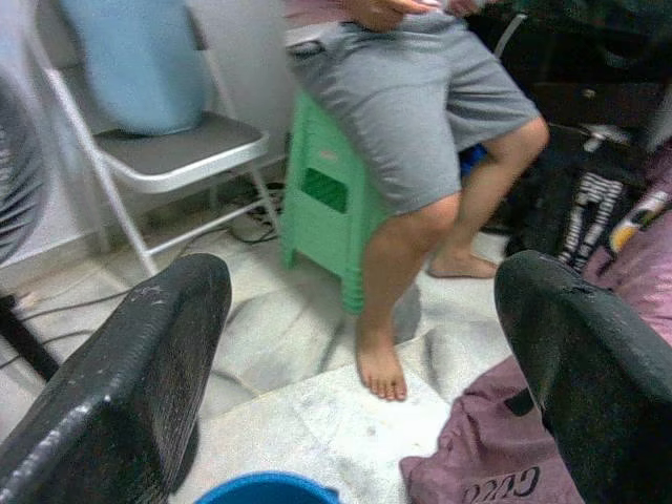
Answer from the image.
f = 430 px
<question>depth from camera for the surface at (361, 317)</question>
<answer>100.7 cm.</answer>
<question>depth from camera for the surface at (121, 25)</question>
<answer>96.5 cm.</answer>
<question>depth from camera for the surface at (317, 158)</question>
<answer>104.7 cm.</answer>
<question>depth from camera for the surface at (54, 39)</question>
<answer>93.1 cm.</answer>
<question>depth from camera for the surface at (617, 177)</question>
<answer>110.2 cm.</answer>
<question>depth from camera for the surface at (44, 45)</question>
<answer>92.2 cm.</answer>
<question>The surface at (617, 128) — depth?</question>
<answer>109.2 cm.</answer>
